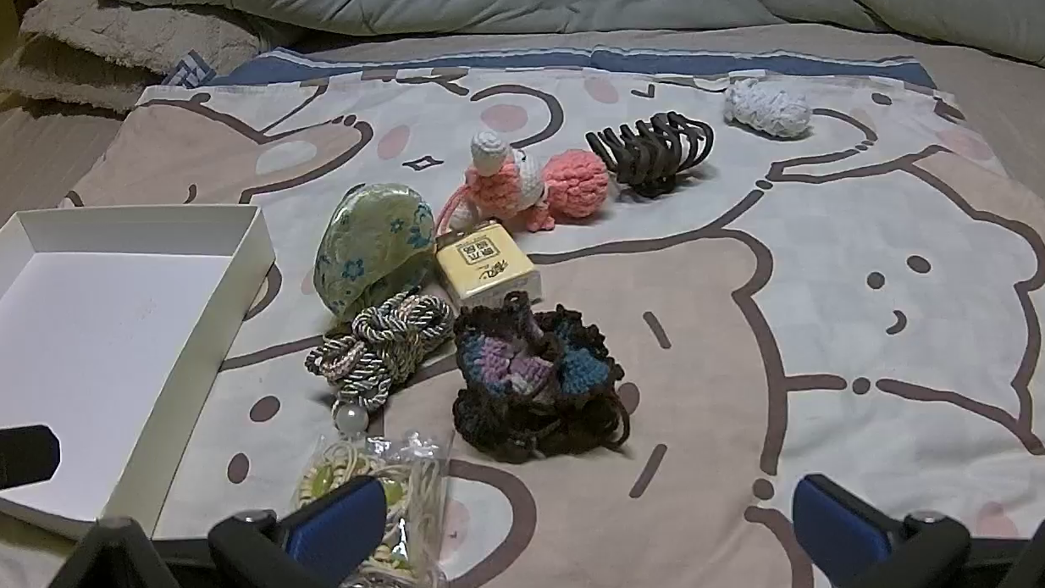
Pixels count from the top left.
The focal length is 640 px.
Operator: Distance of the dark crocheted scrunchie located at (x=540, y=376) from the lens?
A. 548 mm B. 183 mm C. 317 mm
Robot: C
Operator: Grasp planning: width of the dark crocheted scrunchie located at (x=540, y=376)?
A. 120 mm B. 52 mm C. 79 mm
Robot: C
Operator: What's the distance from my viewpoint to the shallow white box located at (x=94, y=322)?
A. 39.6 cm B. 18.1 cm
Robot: A
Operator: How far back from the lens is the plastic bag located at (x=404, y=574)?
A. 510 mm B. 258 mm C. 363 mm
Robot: B
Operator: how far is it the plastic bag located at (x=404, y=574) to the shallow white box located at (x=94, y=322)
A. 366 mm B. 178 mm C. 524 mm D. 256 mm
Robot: A
